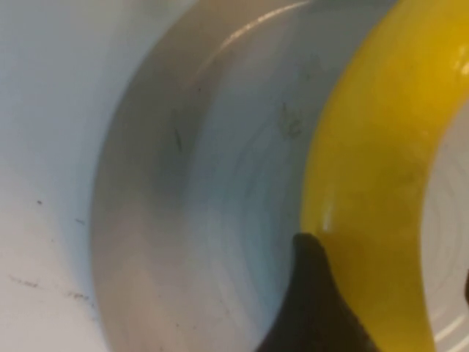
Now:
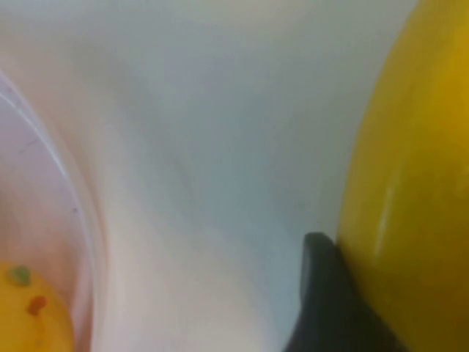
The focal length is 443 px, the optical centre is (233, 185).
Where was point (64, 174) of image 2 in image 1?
out of view
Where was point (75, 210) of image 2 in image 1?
out of view
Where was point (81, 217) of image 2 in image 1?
out of view
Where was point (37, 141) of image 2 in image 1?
out of view
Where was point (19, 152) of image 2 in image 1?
out of view
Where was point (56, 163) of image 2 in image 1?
out of view
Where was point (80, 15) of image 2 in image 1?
out of view
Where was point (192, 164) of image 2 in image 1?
out of view
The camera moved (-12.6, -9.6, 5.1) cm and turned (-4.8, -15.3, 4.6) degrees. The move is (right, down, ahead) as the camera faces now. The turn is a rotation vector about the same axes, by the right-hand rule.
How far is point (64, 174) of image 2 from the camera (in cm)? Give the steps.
Match in image 1: out of view, so can't triangulate
Depth by eye ≈ 16.6 cm
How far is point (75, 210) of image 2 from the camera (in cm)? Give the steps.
Match in image 1: out of view, so can't triangulate
Depth by eye ≈ 16.6 cm
